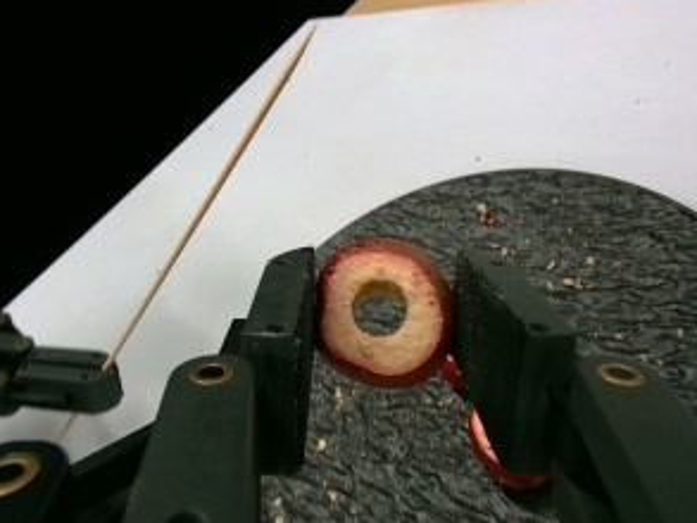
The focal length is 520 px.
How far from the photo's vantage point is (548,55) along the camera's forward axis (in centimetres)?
32.8

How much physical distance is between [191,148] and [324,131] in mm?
177

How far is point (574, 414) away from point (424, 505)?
0.122 metres

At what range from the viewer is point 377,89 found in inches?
16.06

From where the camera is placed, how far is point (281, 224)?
347 millimetres

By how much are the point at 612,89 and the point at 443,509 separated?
0.235 metres

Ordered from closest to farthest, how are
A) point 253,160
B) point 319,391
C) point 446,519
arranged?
point 446,519 → point 319,391 → point 253,160

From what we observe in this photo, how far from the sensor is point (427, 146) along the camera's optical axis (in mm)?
326

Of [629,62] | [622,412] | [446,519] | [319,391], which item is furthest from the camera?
[629,62]

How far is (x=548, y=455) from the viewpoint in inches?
3.04

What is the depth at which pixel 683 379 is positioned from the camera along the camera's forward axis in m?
0.158

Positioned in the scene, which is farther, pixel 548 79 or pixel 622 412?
pixel 548 79

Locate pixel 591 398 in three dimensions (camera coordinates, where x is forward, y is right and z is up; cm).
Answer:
(6.6, 3.1, -1.7)

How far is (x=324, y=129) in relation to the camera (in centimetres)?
40.4

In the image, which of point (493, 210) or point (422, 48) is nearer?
point (493, 210)

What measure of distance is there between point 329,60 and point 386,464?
405 mm

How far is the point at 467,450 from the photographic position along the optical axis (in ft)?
0.592

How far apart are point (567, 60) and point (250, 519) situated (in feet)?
1.103

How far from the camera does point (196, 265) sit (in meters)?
0.365

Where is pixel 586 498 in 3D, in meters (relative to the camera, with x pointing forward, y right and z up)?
(0.067, 0.031, -0.031)

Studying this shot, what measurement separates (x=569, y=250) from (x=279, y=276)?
0.497 ft

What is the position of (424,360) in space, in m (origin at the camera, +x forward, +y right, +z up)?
(0.104, 0.015, -0.020)

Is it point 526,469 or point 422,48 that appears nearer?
point 526,469
